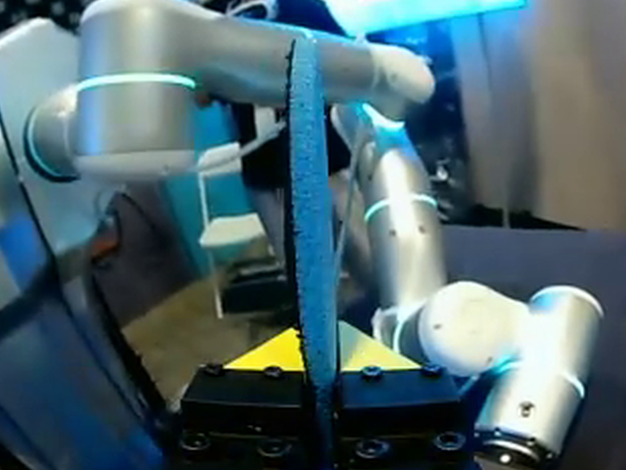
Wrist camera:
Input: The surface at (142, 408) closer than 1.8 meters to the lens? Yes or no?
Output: Yes
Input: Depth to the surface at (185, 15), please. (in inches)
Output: Measured from the camera, the surface at (185, 15) is 13.8 inches away.
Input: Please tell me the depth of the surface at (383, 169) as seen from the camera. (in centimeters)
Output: Seen from the camera, the surface at (383, 169) lies at a depth of 57.7 centimeters.
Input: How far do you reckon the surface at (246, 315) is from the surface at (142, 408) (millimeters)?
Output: The actual distance between the surface at (246, 315) and the surface at (142, 408) is close to 1320 millimeters.
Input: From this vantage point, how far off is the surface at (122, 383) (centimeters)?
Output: The camera is separated from the surface at (122, 383) by 81.0 centimeters.
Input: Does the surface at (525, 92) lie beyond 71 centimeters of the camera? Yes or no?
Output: Yes
